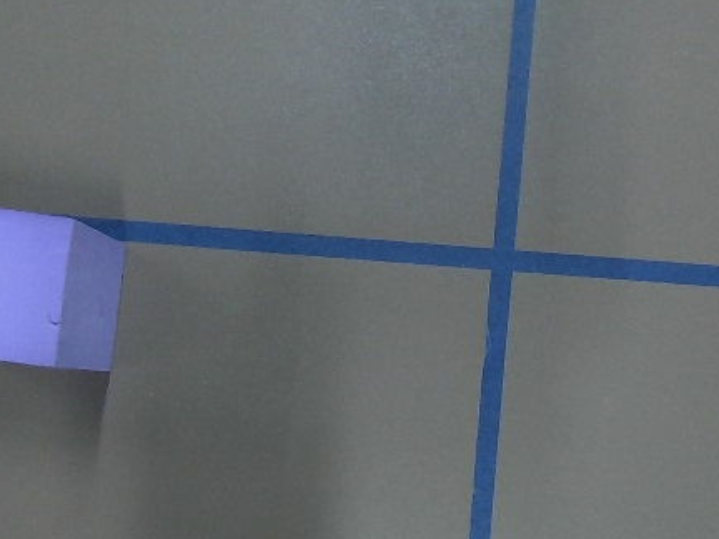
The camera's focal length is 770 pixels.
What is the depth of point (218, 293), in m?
0.367
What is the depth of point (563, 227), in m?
0.366
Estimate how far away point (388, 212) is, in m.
0.367
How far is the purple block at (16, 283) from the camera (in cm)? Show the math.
Physical size: about 5.9 cm
Endpoints: (7, 359), (26, 213)
Size in the image = sqrt((26 - 7)^2 + (359 - 213)^2) = 147 px
Distance = focal length * physical size / size in the image = 770 * 5.9 / 147 = 30.9 cm
